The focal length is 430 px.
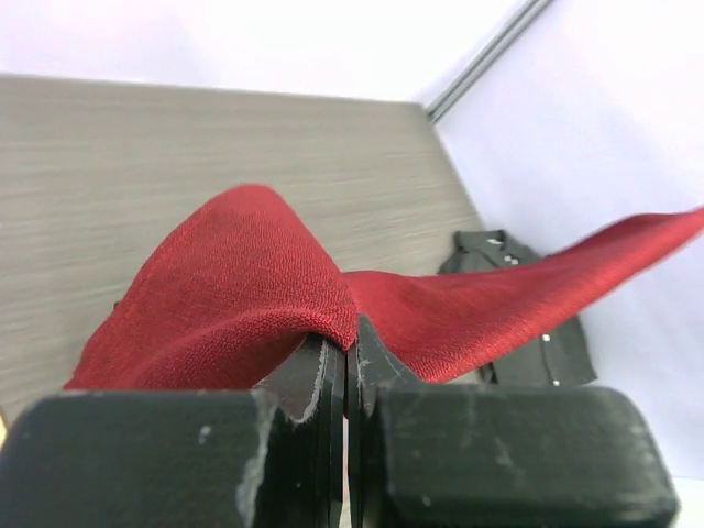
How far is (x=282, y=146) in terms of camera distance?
747 mm

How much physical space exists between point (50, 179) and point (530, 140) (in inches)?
32.73

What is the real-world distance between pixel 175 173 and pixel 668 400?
35.92 inches

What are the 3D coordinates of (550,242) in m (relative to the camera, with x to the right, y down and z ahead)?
(0.406, -0.049, 0.885)

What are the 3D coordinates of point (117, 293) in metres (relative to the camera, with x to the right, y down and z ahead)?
(-0.285, 0.032, 0.517)

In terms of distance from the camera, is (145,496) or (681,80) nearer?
(145,496)

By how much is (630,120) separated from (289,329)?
0.828 metres

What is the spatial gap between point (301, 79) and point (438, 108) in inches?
15.08

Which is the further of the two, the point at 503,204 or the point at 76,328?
the point at 503,204

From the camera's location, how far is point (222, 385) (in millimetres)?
137

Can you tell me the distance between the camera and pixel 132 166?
0.594 meters

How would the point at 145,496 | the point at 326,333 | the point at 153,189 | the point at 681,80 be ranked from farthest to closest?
the point at 681,80 → the point at 153,189 → the point at 326,333 → the point at 145,496

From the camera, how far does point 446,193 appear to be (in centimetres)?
92.3

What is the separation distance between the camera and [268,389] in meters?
0.078

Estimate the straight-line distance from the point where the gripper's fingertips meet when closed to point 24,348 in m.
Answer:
0.462

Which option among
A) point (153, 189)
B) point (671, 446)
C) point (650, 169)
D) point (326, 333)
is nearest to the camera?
point (326, 333)

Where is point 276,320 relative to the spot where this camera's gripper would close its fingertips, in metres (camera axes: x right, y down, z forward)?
(-0.019, -0.002, -0.023)

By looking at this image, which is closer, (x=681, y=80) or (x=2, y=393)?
(x=2, y=393)

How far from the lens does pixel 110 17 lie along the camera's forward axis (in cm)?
54.2

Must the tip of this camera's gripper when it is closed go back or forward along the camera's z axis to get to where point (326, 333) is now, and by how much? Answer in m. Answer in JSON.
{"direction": "back", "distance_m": 0.036}

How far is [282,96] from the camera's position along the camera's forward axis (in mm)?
800

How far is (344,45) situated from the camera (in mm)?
748

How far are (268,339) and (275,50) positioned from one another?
2.262 feet

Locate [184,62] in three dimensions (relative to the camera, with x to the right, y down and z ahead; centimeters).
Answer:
(-25.7, -31.0, 65.1)

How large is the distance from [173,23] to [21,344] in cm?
44.8

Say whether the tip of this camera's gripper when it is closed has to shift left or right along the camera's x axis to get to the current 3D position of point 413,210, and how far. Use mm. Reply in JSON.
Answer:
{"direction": "right", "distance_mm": 120}

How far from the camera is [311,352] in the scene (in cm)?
10.0
